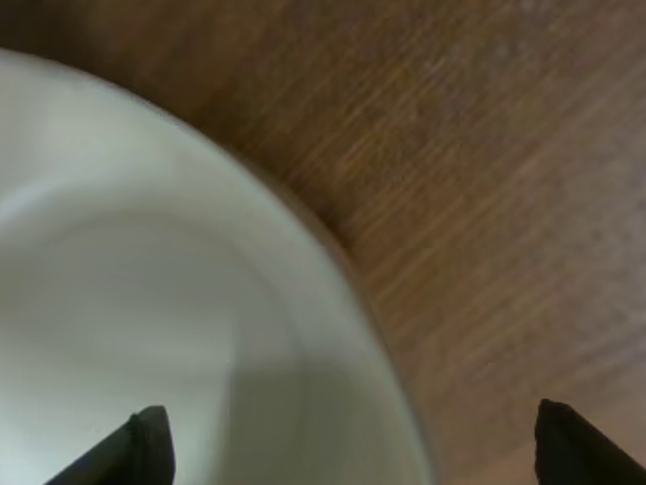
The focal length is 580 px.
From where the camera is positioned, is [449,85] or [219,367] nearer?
[449,85]

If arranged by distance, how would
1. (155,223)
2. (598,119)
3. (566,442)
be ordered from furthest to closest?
(155,223)
(598,119)
(566,442)

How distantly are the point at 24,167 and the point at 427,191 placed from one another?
0.105 meters

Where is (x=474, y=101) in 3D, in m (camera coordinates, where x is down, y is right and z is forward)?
(-0.034, 0.036, 0.137)

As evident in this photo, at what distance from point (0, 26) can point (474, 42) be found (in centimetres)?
12.4

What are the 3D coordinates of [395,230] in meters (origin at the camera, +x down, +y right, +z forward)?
(-0.003, 0.019, 0.147)

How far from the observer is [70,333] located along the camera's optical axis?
169mm

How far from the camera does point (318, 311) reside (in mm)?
150

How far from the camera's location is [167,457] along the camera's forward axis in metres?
0.096

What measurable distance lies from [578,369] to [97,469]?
0.385 feet

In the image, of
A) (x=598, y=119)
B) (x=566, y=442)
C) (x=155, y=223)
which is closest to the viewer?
(x=566, y=442)

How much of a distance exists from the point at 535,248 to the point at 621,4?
0.059 m

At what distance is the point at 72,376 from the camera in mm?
173

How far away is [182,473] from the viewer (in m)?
0.173

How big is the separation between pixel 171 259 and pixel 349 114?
0.200 ft

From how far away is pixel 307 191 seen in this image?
14.9 cm

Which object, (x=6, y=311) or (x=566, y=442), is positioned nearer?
(x=566, y=442)

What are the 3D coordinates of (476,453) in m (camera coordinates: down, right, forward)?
(0.056, 0.041, 0.156)

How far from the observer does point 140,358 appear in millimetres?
167

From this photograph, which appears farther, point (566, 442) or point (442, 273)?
point (442, 273)

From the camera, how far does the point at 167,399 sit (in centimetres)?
16.8

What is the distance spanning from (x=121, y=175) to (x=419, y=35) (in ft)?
0.271

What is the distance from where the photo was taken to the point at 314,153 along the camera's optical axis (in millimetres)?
147
